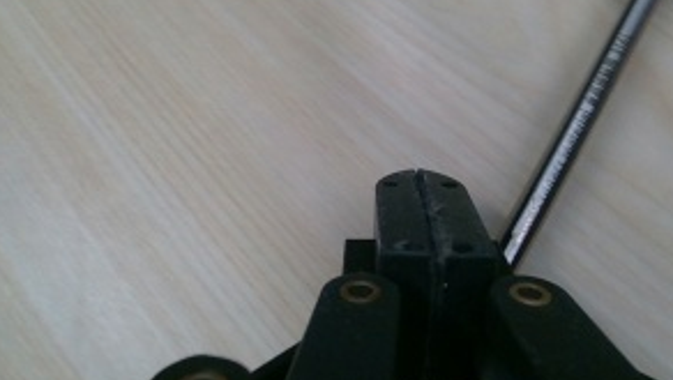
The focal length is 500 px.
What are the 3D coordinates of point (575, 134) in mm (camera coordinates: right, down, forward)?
(56, -13, 114)

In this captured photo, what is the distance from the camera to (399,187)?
0.092 metres

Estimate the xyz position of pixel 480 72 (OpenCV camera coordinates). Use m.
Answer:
(0.037, -0.030, 0.126)

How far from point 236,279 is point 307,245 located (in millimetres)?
18

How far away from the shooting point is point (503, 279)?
71 millimetres

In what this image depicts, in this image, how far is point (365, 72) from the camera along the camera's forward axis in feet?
0.425

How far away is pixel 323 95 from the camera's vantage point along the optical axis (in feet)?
0.422

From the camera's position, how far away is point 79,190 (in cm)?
12.8

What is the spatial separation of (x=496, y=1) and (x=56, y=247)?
0.128m

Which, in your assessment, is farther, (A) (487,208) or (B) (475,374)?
(A) (487,208)

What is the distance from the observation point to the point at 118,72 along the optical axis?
0.136 m

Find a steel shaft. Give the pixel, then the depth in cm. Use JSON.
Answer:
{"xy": [579, 116], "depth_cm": 11.5}

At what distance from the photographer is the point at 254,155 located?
12.6cm

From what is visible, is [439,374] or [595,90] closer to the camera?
[439,374]

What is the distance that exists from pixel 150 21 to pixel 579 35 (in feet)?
0.381

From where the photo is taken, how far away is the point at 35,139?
0.437 feet

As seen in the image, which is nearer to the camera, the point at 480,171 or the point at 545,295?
the point at 545,295

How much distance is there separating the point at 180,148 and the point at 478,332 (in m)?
0.087
